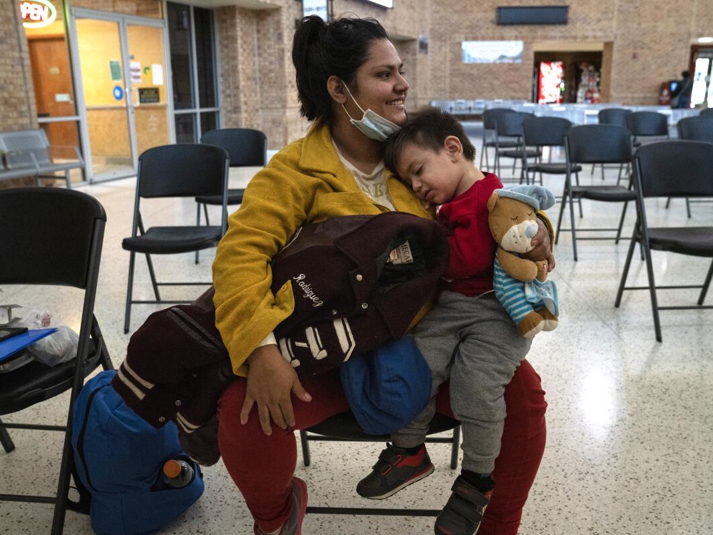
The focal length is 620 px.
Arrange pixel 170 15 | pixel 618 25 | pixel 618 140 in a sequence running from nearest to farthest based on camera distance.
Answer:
pixel 618 140, pixel 170 15, pixel 618 25

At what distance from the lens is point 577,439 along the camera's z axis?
2.10 m

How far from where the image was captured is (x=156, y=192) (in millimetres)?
3300

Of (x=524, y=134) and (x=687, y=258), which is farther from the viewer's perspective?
(x=524, y=134)

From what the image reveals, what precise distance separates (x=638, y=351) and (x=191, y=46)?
30.1 ft

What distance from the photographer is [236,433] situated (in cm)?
122

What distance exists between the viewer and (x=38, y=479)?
191 cm

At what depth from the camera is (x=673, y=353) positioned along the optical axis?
9.18 ft

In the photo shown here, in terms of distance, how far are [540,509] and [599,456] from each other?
0.37 meters

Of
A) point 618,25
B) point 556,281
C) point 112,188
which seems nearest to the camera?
point 556,281

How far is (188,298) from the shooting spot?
3630mm

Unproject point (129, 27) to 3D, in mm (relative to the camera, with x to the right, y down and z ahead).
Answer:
(-3320, -3501, 9063)

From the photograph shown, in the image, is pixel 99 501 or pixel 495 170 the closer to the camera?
pixel 99 501

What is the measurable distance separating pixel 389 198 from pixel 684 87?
51.2 feet

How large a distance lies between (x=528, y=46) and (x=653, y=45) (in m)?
3.55

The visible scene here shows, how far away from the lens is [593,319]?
3.25 m

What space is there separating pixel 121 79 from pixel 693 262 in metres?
7.76

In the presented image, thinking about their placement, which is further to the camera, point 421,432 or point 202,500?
point 202,500

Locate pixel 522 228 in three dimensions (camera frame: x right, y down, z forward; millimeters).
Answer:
(329, -77, 1226)

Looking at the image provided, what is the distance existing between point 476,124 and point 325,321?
17.9m

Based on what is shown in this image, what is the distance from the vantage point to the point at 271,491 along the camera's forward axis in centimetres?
125

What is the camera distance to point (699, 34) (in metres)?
17.8

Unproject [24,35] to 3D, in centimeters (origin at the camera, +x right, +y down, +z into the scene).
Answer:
(-363, -254, 678)
